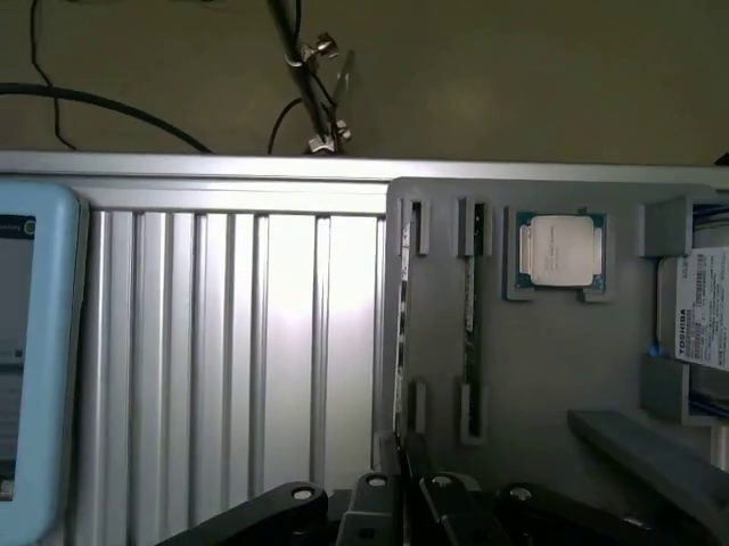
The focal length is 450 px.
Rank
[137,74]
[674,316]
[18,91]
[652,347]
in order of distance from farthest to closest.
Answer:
[137,74] → [18,91] → [652,347] → [674,316]

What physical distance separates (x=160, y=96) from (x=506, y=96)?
0.90m

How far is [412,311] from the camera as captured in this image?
0.28 metres

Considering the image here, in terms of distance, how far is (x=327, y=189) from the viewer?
0.29 m

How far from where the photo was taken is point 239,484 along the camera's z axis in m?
0.29

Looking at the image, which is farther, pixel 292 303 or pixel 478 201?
pixel 292 303

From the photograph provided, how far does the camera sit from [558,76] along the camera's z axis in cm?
116.7

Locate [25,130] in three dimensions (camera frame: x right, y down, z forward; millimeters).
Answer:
(-882, -387, 1156)

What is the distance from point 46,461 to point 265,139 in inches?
39.74

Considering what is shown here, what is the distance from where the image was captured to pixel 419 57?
3.824 ft

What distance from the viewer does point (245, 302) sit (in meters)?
0.29

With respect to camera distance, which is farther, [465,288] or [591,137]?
[591,137]

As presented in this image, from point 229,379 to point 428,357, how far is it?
12.9 cm

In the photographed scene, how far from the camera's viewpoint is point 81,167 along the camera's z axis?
28.8 cm

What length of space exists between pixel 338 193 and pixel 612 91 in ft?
3.90

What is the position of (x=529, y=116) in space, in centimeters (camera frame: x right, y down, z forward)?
(43.2, -42.3, 116.4)

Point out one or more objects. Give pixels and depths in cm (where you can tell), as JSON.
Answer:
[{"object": "CPU", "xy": [557, 249], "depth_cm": 26.5}, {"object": "grey tray", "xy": [546, 374], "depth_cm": 27.9}, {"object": "ram", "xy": [401, 331]}, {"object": "ribbed desk", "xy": [229, 342], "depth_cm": 29.1}]

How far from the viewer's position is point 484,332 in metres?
0.28
